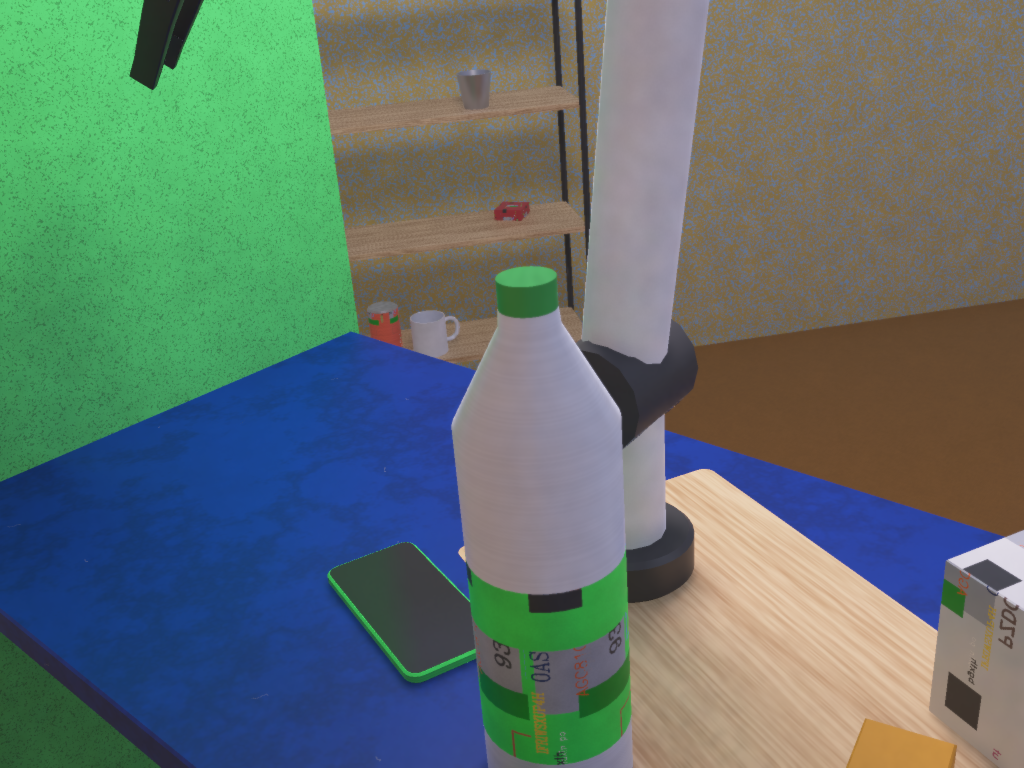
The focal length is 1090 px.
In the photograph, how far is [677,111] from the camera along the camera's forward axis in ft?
2.145

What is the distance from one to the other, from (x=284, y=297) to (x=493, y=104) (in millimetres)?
1327

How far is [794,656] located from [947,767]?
0.540ft

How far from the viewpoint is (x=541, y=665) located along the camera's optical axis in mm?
576

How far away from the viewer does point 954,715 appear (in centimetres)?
65.6

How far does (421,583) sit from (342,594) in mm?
60

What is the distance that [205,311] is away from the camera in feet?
3.830

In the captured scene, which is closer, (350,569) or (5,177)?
(350,569)

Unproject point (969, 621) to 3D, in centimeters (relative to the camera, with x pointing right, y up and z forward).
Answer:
(26.2, -13.6, 62.4)

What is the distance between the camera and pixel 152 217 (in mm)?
1095

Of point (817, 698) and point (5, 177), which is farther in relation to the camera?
point (5, 177)

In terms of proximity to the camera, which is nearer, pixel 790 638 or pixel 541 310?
pixel 541 310

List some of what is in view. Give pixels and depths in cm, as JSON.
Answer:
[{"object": "bottle", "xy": [545, 540], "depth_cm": 54.3}]

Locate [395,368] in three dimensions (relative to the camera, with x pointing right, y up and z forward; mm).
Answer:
(-130, 17, 1217)

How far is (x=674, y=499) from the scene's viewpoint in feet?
3.030

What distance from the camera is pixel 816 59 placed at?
2.988 meters

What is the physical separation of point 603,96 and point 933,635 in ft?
1.388

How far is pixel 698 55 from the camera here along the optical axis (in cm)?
64.8
